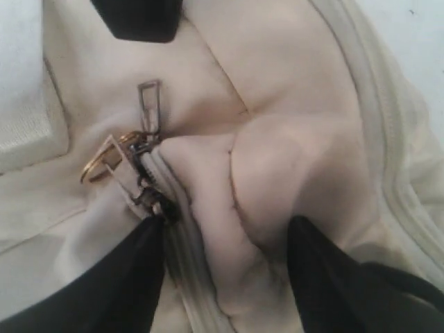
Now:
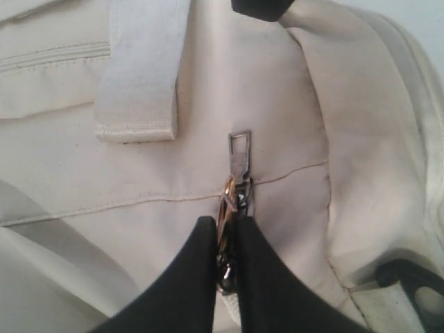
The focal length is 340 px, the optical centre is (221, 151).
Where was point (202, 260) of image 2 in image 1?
on the gripper
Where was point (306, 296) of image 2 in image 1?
on the gripper
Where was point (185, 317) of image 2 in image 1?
on the gripper
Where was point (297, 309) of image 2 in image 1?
on the gripper
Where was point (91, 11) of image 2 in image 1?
out of view
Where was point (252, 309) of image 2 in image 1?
on the gripper
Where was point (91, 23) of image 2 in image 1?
out of view
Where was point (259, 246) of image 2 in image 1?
on the gripper
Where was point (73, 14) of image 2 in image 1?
out of view
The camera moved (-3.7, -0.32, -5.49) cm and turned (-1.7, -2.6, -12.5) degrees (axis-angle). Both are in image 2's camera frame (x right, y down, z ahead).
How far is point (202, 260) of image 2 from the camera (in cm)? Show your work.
In image 1: it moves with the camera, so can't triangulate
Depth by eye: about 8.7 cm
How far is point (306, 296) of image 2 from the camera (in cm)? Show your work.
In image 1: it moves with the camera, so can't triangulate
Depth by eye: about 7.2 cm
